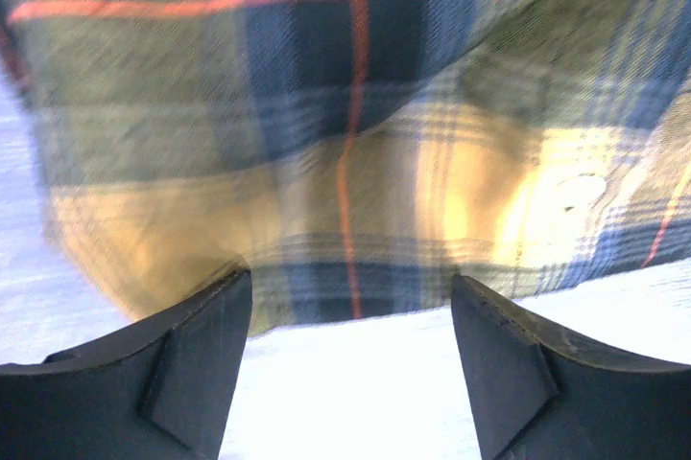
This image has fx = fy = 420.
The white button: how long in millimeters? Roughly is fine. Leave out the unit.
16

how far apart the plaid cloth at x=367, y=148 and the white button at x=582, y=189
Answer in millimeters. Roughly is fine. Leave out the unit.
66

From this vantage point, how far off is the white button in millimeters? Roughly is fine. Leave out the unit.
125

